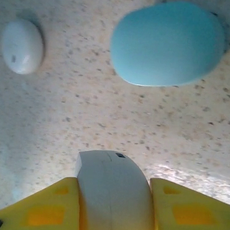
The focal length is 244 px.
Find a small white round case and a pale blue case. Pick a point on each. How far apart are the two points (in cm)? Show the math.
Small white round case: pixel (23, 46), depth ≈ 20.7 cm
Pale blue case: pixel (168, 44), depth ≈ 11.4 cm
Offset in the image plane ≈ 10.5 cm
Depth offset = 20.7 − 11.4 = 9.3 cm
Distance = √(offset in the image plane² + depth offset²) = √(10.5² + 9.3²) = 14.0 cm
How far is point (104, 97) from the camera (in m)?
0.182
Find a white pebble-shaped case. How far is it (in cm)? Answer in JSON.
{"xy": [113, 199], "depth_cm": 7.7}
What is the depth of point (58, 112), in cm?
22.2
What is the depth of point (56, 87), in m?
0.217
